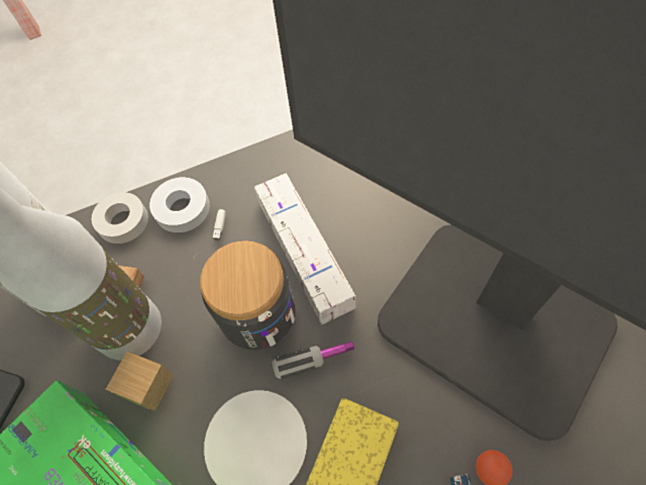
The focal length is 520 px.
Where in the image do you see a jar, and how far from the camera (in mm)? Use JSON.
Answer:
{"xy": [248, 294], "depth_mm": 492}

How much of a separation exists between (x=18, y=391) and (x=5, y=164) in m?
1.173

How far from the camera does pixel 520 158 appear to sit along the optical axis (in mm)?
351

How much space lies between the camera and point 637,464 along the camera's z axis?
1.632 feet

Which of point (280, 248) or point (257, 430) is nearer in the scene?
point (257, 430)

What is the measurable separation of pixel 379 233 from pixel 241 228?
17.1cm

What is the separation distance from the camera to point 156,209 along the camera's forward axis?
2.114 feet

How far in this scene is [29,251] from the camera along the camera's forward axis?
0.388 metres

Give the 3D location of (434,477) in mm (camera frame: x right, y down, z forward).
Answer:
(108, 228, 502)

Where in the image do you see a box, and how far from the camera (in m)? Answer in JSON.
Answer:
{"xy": [305, 249], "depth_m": 0.585}

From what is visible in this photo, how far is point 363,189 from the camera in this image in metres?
0.665

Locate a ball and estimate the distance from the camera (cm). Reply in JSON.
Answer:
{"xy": [494, 468], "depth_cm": 47.3}

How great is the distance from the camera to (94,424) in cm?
48.5

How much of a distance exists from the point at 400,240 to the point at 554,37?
37.2 centimetres

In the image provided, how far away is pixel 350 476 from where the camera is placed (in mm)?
481

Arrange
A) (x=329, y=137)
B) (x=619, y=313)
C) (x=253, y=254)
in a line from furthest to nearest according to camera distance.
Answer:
(x=253, y=254) > (x=329, y=137) > (x=619, y=313)

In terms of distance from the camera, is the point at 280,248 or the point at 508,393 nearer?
the point at 508,393

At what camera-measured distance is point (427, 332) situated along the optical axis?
560mm

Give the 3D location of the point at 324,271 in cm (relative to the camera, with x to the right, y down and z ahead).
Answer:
(0.2, 3.2, 57.0)

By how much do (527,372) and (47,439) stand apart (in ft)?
1.553

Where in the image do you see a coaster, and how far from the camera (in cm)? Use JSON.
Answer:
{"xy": [255, 441], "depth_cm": 52.2}
